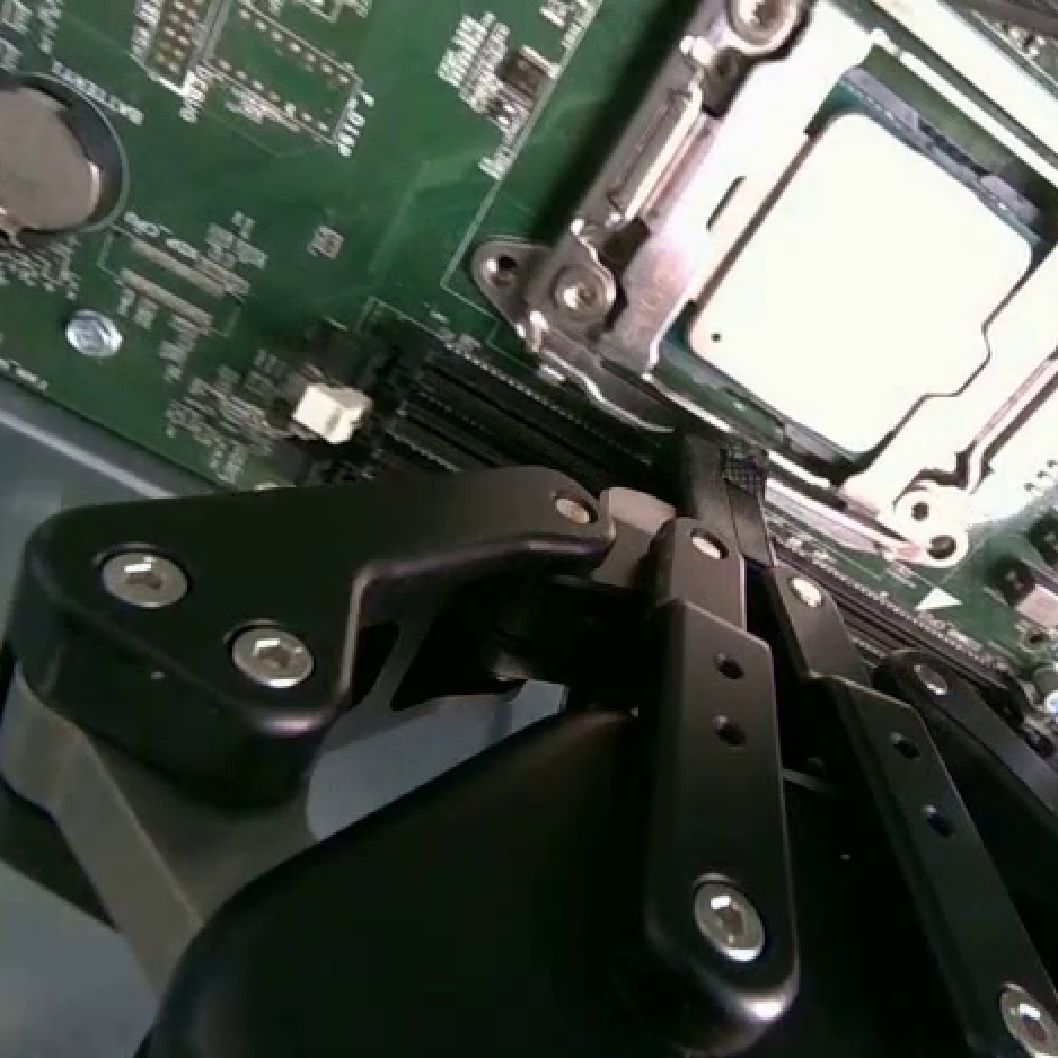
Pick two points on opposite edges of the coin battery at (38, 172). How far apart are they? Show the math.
Real span ≈ 2.4 cm
Endpoints: (38, 77), (38, 242)
Span in pixels = 242 - 77 = 165 px
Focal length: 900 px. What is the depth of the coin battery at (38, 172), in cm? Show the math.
Depth = focal length · real span / span in pixels = 900 · 2.4 / 165 = 13.1 cm
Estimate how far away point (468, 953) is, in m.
0.061
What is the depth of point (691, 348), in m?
0.141
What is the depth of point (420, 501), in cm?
9.9
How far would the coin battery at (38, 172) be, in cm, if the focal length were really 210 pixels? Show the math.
Depth = focal length · real span / span in pixels = 210 · 2.4 / 165 = 3.1 cm
